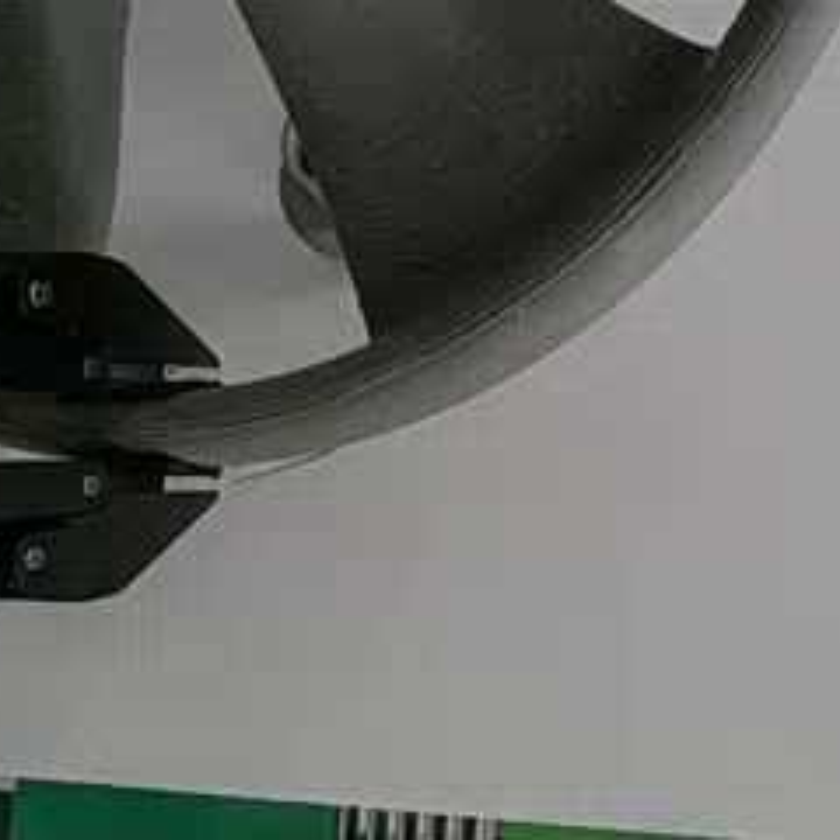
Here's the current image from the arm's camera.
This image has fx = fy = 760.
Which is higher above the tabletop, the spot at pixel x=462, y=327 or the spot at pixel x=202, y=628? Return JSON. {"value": "spot at pixel x=462, y=327"}
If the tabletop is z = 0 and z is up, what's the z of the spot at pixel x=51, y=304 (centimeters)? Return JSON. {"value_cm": 27.0}
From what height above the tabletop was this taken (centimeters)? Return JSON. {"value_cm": 38.3}
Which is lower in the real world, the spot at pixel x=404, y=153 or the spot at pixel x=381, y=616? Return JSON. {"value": "spot at pixel x=381, y=616"}
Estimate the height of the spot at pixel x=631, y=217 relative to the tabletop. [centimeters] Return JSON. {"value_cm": 26.7}
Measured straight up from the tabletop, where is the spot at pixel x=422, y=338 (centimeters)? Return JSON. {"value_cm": 26.3}
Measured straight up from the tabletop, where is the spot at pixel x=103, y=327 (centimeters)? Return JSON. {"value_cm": 26.2}
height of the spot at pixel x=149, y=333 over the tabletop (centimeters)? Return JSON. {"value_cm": 25.5}
